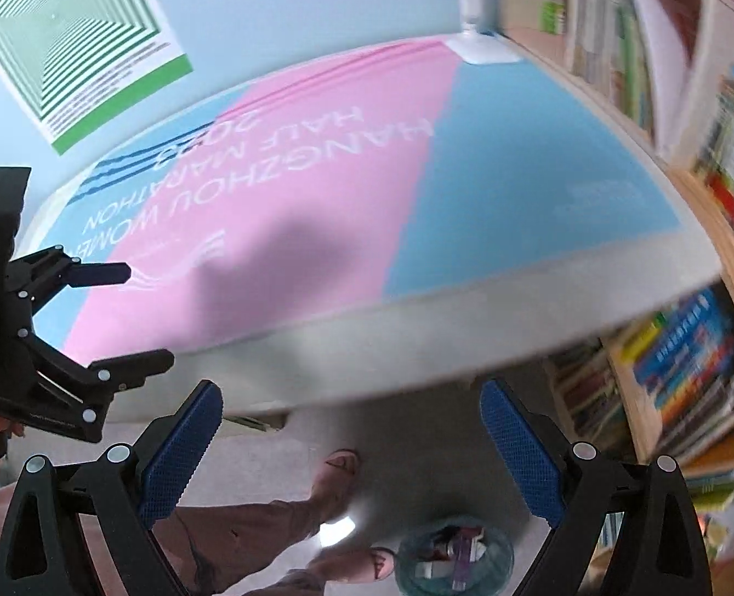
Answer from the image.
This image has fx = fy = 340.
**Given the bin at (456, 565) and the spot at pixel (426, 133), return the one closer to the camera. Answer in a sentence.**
Between the bin at (456, 565) and the spot at pixel (426, 133), the one more in the foreground is the spot at pixel (426, 133).

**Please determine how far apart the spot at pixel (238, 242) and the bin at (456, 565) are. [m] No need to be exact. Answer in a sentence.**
A string stretched from the spot at pixel (238, 242) to the bin at (456, 565) would measure 0.83m.

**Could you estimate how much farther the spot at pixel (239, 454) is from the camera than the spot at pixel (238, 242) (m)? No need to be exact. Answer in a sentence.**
The difference in camera distance, the spot at pixel (239, 454) minus the spot at pixel (238, 242), is 0.62m.

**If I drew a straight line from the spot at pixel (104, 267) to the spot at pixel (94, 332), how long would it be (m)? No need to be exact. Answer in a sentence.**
distance from the spot at pixel (104, 267) to the spot at pixel (94, 332) is roughly 0.20m

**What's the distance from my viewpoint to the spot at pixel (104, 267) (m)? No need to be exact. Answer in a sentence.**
From the lens, the spot at pixel (104, 267) is about 0.20m away.

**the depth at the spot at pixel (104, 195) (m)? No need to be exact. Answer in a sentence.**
Along the camera's viewing axis, the spot at pixel (104, 195) is 0.48m out.

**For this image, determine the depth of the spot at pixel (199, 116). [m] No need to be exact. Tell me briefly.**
The camera depth at the spot at pixel (199, 116) is 0.53m.

